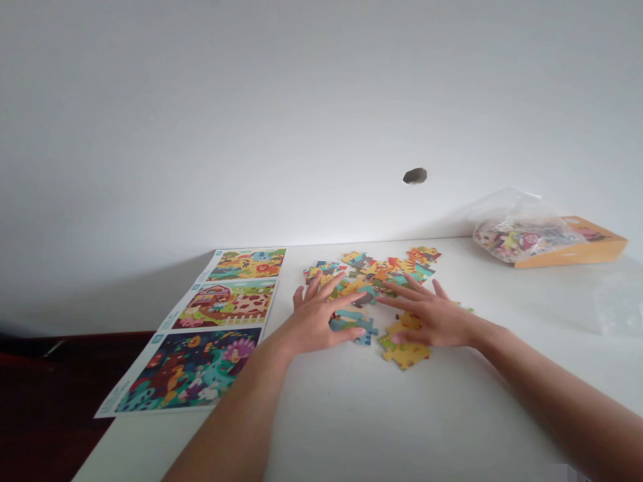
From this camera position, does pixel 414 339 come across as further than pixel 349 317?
No

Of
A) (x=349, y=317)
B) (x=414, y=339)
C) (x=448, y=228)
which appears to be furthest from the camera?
(x=448, y=228)

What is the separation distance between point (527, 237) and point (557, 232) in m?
0.054

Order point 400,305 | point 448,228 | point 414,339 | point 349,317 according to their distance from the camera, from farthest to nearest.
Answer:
point 448,228, point 349,317, point 400,305, point 414,339

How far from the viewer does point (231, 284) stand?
17.94 inches

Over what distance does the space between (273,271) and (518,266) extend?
0.510 m

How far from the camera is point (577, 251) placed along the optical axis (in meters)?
0.343

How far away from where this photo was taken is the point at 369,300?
37.1cm

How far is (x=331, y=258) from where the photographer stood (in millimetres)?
478

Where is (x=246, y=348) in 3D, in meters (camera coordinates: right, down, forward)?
(-0.111, 0.214, 0.338)

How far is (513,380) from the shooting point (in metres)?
0.206

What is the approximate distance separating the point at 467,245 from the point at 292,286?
1.334 ft

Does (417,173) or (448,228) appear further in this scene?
(448,228)

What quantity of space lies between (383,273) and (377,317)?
0.376 ft

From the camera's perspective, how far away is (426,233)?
0.508 meters

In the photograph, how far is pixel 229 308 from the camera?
40.5 cm

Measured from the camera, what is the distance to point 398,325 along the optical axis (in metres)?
0.323

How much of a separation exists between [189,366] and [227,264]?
0.806 feet

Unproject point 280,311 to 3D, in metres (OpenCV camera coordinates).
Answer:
(-0.069, 0.163, 0.380)

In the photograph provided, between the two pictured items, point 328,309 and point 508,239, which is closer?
point 328,309

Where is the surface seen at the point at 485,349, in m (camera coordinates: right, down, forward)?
(0.195, 0.171, 0.226)

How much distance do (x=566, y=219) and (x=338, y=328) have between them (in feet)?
1.906

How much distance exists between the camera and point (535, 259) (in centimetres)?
36.0
